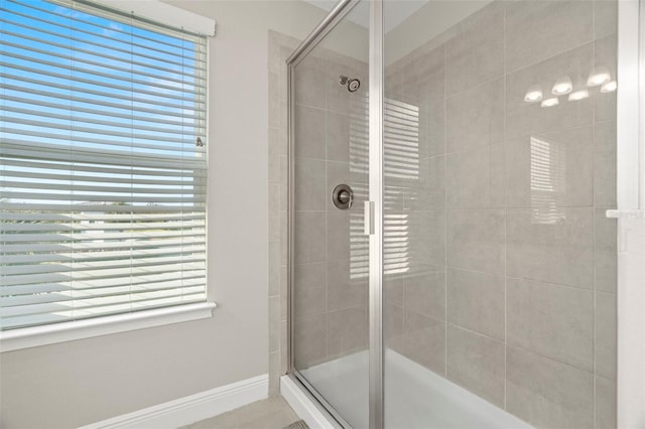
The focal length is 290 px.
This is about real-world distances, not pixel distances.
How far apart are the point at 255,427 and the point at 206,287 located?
72cm

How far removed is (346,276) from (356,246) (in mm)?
162

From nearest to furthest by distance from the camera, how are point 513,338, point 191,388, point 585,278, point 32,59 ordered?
point 585,278 → point 513,338 → point 32,59 → point 191,388

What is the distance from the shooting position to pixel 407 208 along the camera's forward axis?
111 cm

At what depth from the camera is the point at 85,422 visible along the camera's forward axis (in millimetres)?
1282

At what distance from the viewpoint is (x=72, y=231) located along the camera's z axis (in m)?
1.26

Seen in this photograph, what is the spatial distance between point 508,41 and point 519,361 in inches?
42.4

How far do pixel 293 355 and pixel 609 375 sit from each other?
1.41 m

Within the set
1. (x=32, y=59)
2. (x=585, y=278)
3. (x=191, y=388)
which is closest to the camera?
(x=585, y=278)

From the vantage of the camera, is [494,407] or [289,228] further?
[289,228]

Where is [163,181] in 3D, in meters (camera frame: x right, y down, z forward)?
(-0.78, -0.16, 1.45)

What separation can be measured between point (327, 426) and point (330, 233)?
34.3 inches

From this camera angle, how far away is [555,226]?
870 mm

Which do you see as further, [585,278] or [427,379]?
[427,379]

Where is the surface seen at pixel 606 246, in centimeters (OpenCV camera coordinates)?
(72, 8, 75)

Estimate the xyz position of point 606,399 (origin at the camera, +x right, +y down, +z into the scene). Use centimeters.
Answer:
(73, 48, 76)

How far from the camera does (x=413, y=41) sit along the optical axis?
1129mm

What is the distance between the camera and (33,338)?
1.18 m

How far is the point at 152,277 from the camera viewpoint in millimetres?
1429

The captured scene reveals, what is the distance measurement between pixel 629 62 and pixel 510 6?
1.47 feet

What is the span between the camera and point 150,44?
1424 millimetres

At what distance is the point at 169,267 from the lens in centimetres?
146

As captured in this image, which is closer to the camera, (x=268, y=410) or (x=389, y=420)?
(x=389, y=420)
